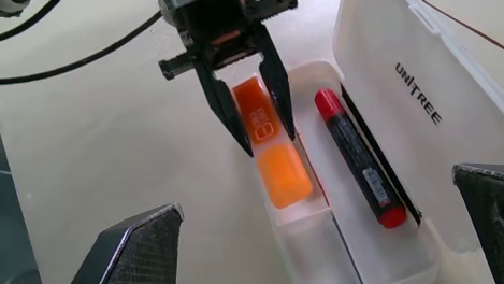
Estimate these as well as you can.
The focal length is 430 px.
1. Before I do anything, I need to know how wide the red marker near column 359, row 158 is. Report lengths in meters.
roughly 0.018 m
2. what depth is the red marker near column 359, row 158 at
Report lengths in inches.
roughly 11.1 in
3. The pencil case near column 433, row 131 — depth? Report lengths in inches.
roughly 9.1 in
